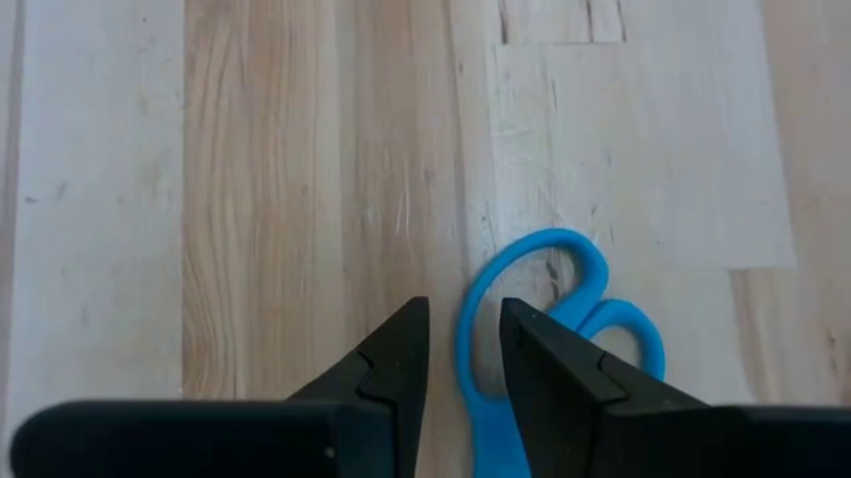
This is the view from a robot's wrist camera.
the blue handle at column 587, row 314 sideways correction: 3cm to the right
